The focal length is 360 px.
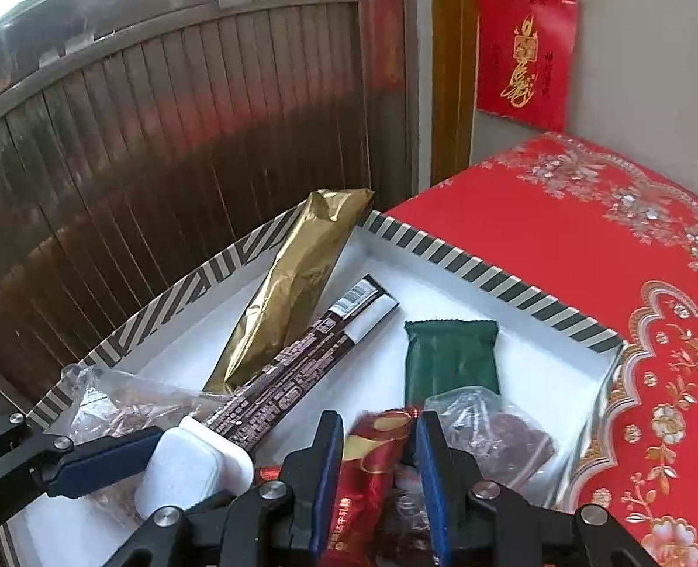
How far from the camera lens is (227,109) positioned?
1.197 ft

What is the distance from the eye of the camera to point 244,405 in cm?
14.9

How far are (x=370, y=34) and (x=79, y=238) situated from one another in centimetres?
45.4

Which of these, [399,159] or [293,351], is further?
[399,159]

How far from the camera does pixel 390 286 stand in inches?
8.98

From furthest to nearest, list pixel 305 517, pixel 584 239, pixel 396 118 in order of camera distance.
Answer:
pixel 396 118
pixel 584 239
pixel 305 517

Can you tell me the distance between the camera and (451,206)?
306mm

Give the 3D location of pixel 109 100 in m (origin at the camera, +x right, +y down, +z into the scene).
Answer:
(-0.238, -0.188, 0.264)

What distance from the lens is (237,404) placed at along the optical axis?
0.148 metres

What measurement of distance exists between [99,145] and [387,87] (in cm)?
41.3

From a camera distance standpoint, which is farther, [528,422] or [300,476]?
[528,422]

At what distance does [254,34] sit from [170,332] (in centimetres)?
34.0

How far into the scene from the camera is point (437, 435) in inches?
3.82

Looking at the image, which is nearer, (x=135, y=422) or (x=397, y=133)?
(x=135, y=422)

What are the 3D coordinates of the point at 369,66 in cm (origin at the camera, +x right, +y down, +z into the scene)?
(2.3, -32.1, 46.2)

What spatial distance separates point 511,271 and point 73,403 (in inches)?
11.30

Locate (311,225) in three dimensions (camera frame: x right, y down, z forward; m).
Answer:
(-0.022, -0.034, 0.208)

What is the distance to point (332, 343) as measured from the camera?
180 millimetres

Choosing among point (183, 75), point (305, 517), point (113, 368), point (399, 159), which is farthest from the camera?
point (399, 159)

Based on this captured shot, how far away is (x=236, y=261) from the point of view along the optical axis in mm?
230

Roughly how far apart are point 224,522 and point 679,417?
9.31 inches

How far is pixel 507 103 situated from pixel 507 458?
60.4 cm

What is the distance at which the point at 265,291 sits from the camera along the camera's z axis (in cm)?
18.3
